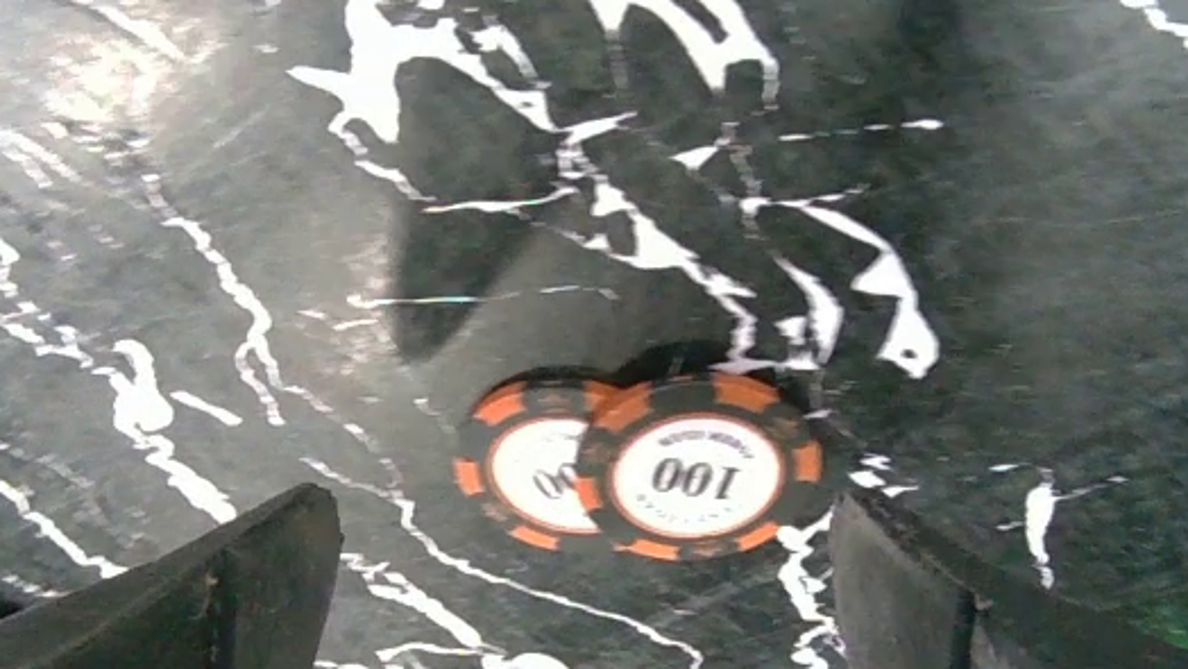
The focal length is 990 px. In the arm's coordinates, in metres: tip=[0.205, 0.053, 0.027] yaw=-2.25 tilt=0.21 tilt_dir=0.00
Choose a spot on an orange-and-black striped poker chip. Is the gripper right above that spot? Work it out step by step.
Orange-and-black striped poker chip: pixel (697, 461)
Spot straight below the gripper: (592, 442)
Error right in the picture ≈ 0.018 m
Error up in the picture ≈ -0.003 m
Picture right, in the arm's axes = (cos(yaw), sin(yaw)) = (cos(-2.25), sin(-2.25)) = (-0.628, -0.778)
Picture up, in the arm's axes = (-sin(yaw), cos(yaw)) = (0.778, -0.628)
Move = error right × picture right + error up × picture up = 0.018 × (-0.628, -0.778) + (-0.003) × (0.778, -0.628) = (-0.014, -0.012) m
Target = tip + move = (0.205, 0.053) + (-0.014, -0.012) = (0.191, 0.041) m
Length of the move = √((-0.014)² + (-0.012)²) = 0.018 m
Lined up (within 0.02 m)? 0.018 < 0.02, so yes
